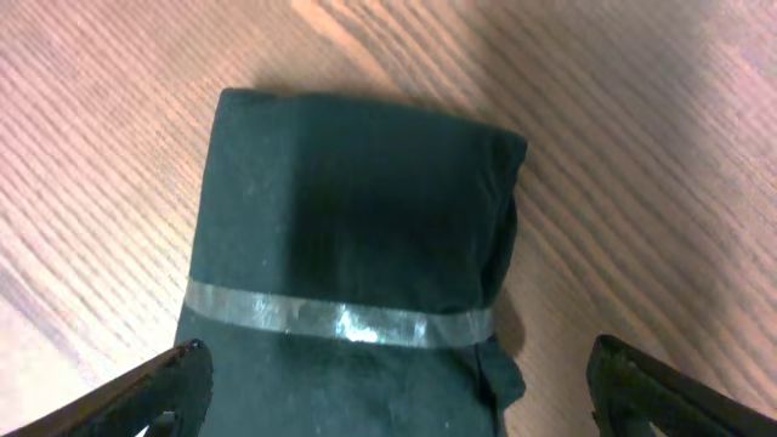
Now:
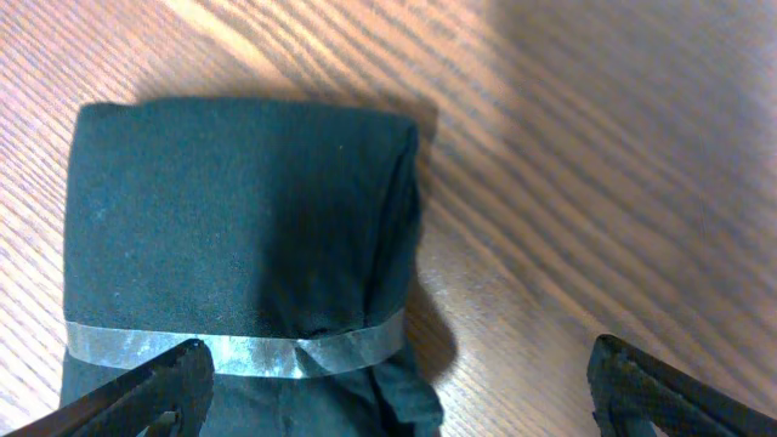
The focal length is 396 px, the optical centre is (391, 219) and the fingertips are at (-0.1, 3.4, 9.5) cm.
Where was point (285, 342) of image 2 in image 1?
[420, 317]
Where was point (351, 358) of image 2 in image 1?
[467, 335]
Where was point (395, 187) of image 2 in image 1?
[508, 193]
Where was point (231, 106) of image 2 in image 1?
[375, 109]
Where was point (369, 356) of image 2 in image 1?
[478, 334]
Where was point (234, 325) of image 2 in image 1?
[375, 299]
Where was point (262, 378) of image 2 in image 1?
[396, 346]
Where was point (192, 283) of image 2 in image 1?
[338, 261]
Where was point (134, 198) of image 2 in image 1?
[287, 181]
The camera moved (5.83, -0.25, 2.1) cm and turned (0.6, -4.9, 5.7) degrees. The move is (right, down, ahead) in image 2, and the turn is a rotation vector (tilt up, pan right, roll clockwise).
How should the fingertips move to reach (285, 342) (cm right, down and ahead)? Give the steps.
In image 1: (420, 317)
Lens distortion: small
Corrected for the turn = (420, 317) rotated by (-0.6, 4.9, -5.7) degrees = (464, 317)
Parallax in x = 464 − 285 = 179 px
Pixels from centre = 464 − 391 = 73 px
Depth = (focal length × move right − pixels from centre × move ahead) ÷ parallax = (396 × 5.83 − 73 × 2.1) ÷ 179 = (2308.68 − 153.3) ÷ 179 = 2155.38 ÷ 179 = 12.0 cm
Right of the camera = (x − centre x) × depth ÷ focal length = (285 − 391) × 12.0 ÷ 396 = -3.2 cm
Down from the camera = (y − centre y) × depth ÷ focal length = (342 − 219) × 12.0 ÷ 396 = 3.7 cm
From the fingertips = (right, down, depth) − fingertips = (-3.2, 3.7, 12.0) − (-0.1, 3.4, 9.5) = (-3.1, 0.3, 2.5) cm
If I closed now, would that point be between the fingertips? no
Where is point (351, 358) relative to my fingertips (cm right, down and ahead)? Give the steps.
In image 1: (467, 335)
Lens distortion: small
Corrected for the turn = (467, 335) rotated by (-0.6, 4.9, -5.7) degrees = (515, 332)
Parallax in x = 515 − 351 = 164 px
Pixels from centre = 515 − 391 = 124 px
Depth = (focal length × move right − pixels from centre × move ahead) ÷ parallax = (396 × 5.83 − 124 × 2.1) ÷ 164 = (2308.68 − 260.4) ÷ 164 = 2048.28 ÷ 164 = 12.5 cm
Right of the camera = (x − centre x) × depth ÷ focal length = (351 − 391) × 12.5 ÷ 396 = -1.3 cm
Down from the camera = (y − centre y) × depth ÷ focal length = (358 − 219) × 12.5 ÷ 396 = 4.4 cm
From the fingertips = (right, down, depth) − fingertips = (-1.3, 4.4, 12.5) − (-0.1, 3.4, 9.5) = (-1.2, 1.0, 3.0) cm
If I closed now, would that point be between the fingertips? no
